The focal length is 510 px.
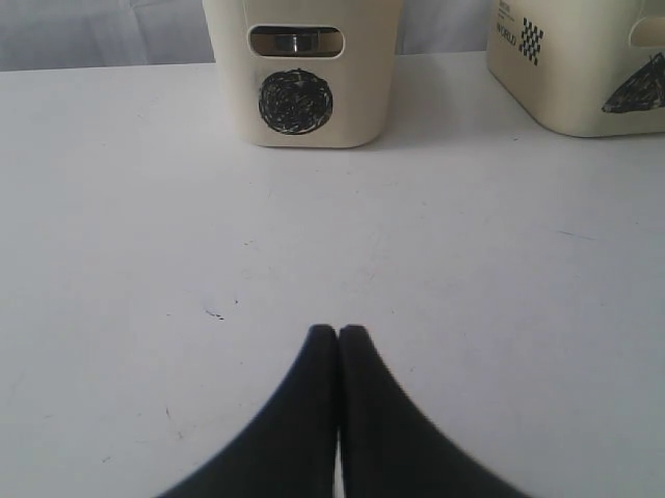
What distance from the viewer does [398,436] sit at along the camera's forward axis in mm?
73

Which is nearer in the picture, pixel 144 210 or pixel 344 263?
pixel 344 263

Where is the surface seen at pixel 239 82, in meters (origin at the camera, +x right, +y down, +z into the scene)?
(-0.081, -0.128, 0.455)

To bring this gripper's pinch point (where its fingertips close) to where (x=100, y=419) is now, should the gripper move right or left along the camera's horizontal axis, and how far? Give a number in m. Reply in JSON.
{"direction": "left", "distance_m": 0.123}

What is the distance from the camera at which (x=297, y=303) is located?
33.6cm

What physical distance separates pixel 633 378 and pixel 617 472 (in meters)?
0.063

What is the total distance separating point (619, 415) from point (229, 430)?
8.03 inches

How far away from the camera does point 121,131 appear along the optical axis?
0.534 meters

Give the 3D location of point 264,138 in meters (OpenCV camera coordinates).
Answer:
(-0.064, -0.084, 0.493)

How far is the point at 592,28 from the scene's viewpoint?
0.435 metres

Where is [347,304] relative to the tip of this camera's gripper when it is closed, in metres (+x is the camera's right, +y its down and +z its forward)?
(0.009, 0.020, 0.215)

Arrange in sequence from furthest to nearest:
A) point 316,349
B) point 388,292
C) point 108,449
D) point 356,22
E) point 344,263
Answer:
point 356,22
point 344,263
point 388,292
point 108,449
point 316,349

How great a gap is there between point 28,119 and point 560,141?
555 millimetres

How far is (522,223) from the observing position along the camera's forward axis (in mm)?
404

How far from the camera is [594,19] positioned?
1.409 feet

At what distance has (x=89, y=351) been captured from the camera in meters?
0.307

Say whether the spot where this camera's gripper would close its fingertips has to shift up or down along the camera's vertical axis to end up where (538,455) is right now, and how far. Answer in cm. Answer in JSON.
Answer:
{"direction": "down", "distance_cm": 8.1}

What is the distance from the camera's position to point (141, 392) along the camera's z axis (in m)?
0.284

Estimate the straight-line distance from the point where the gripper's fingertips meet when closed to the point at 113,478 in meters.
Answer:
0.187

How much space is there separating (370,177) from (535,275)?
166 millimetres

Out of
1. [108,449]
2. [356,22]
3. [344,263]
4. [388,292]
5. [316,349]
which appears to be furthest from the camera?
[356,22]

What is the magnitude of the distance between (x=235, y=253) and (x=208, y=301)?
50 millimetres

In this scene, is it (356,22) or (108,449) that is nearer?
(108,449)

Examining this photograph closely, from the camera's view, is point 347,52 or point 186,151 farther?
point 186,151

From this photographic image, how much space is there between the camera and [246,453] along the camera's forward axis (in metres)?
0.068

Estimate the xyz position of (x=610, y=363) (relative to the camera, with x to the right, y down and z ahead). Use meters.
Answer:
(0.161, 0.079, 0.298)

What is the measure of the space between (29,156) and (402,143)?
36.1 centimetres
